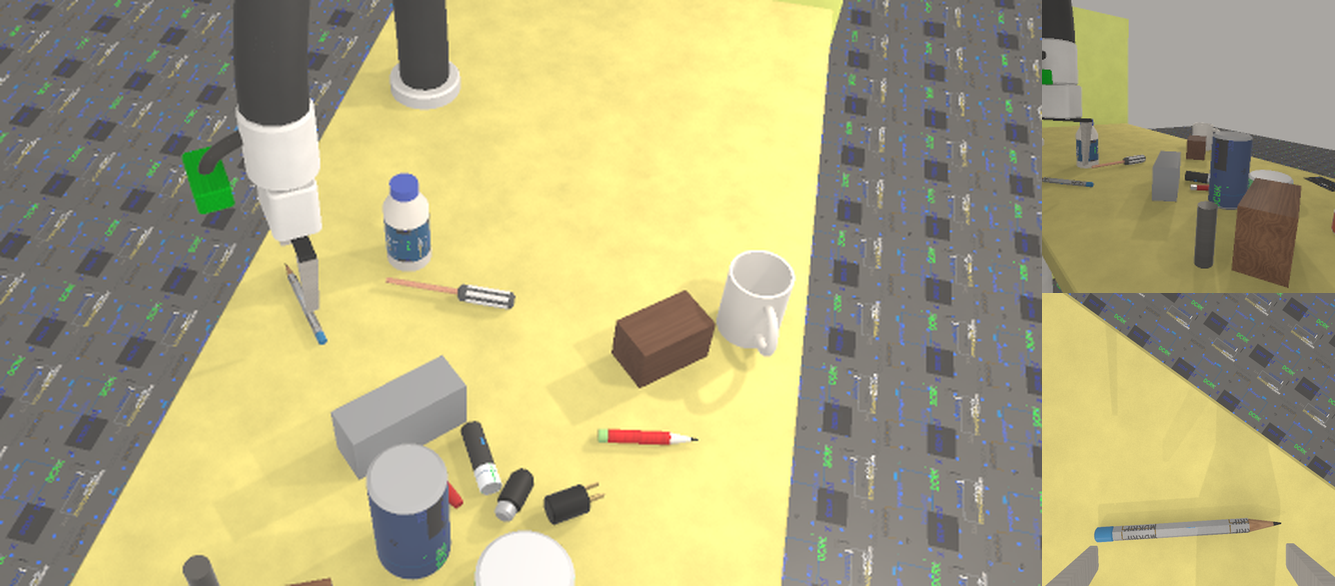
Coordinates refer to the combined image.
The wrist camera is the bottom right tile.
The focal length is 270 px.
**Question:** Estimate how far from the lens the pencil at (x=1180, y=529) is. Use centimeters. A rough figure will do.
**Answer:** 17 centimeters

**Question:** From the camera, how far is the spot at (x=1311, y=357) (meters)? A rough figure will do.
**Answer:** 0.89 meters

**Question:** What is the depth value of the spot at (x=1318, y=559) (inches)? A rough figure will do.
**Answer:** 7 inches

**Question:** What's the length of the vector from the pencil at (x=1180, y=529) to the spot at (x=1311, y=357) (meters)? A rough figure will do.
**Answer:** 0.88 meters

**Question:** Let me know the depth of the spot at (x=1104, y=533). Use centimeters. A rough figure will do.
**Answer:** 18 centimeters

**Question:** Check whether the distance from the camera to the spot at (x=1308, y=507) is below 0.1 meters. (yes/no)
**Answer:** no

